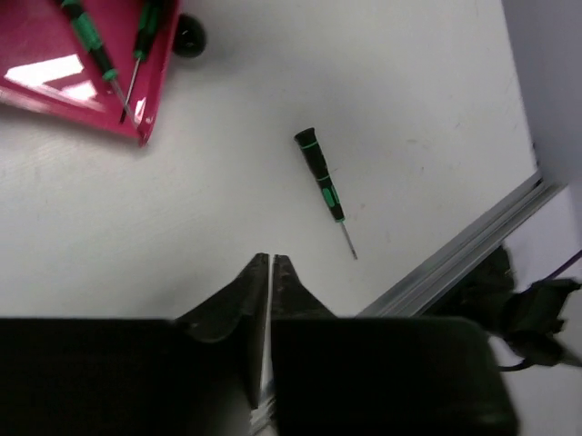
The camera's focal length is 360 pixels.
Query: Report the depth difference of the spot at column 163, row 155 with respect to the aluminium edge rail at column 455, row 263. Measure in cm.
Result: I'd say -17.9 cm.
